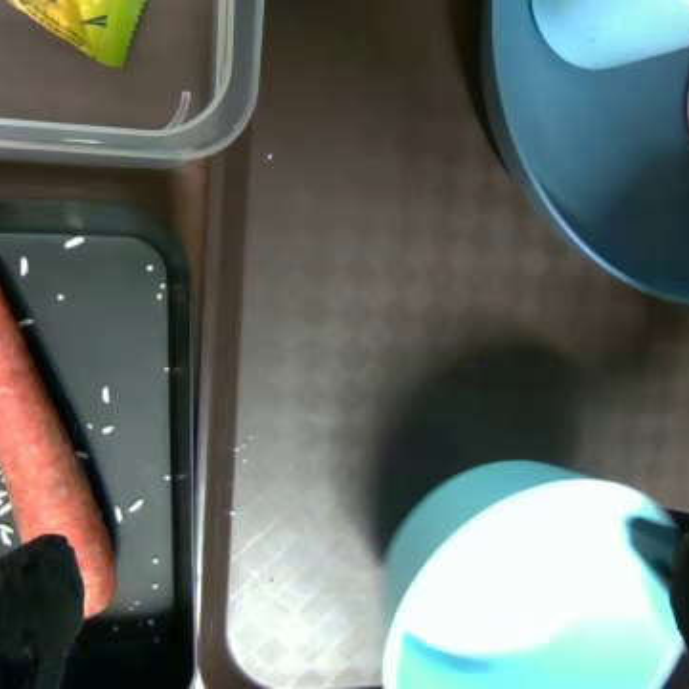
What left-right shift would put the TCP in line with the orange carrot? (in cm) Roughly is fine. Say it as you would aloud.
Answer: Left eleven centimetres.
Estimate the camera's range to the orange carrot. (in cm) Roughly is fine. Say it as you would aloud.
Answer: Twenty-two centimetres.
